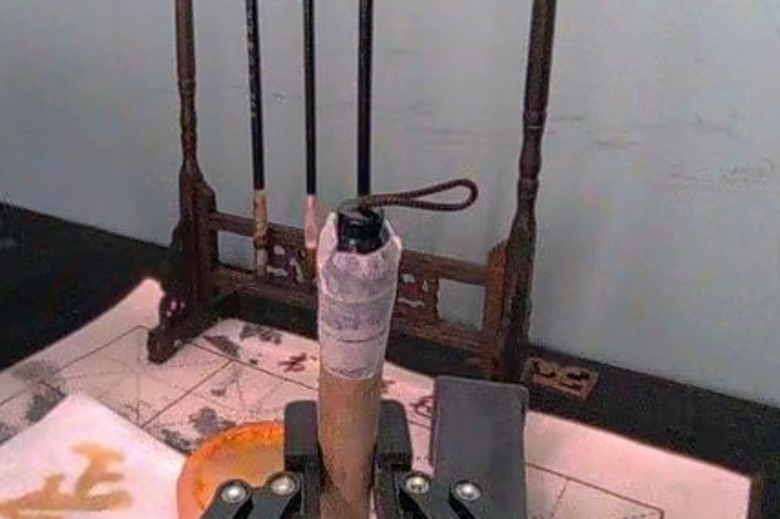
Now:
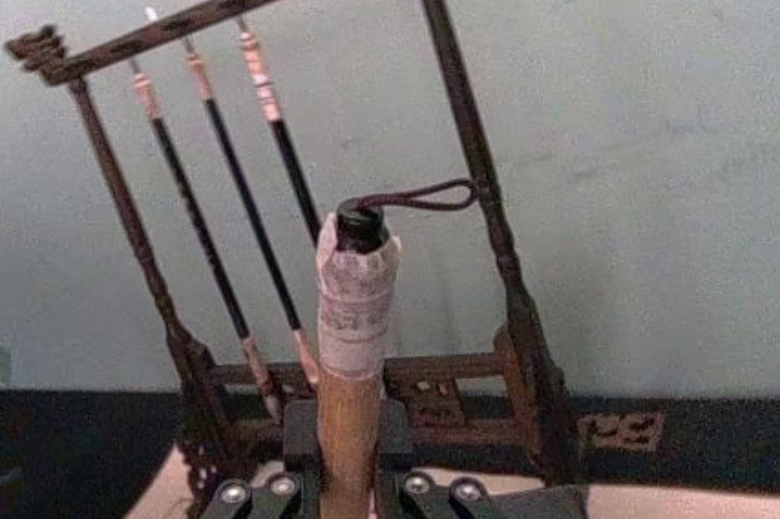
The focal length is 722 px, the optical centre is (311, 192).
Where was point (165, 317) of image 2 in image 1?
[185, 151]
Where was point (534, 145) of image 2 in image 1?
[573, 103]
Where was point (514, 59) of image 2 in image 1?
[584, 18]
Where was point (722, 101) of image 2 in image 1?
[754, 112]
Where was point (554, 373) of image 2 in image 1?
[528, 299]
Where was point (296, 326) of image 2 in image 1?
[312, 192]
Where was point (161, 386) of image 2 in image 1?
[136, 231]
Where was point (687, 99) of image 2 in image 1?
[725, 102]
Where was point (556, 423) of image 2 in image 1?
[517, 339]
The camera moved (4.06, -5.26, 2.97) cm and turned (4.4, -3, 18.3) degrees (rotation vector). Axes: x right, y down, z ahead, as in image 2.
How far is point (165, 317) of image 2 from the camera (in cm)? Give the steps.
Same point in image 1: (185, 151)
Lens distortion: small
Without the rotation = (185, 151) rotated by (-4.4, 3, -18.3) degrees = (225, 241)
Shift in y = 241 - 317 = -76 px
Pixels from centre = 241 - 192 = 49 px
Depth = (focal length × move down - pixels from centre × move ahead) / shift = (722 × (-5.26) - 49 × 2.97) / (-76) = (-3797.72 - 145.53) / (-76) = -3943.25 / (-76) = 51.9 cm
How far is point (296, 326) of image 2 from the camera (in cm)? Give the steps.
Same point in image 1: (312, 192)
Lens distortion: small
Without the rotation = (312, 192) rotated by (-4.4, 3, -18.3) degrees = (358, 240)
Shift in y = 240 - 326 = -86 px
Pixels from centre = 240 - 192 = 48 px
Depth = (focal length × move down - pixels from centre × move ahead) / shift = (722 × (-5.26) - 48 × 2.97) / (-86) = (-3797.72 - 142.56) / (-86) = -3940.28 / (-86) = 45.8 cm
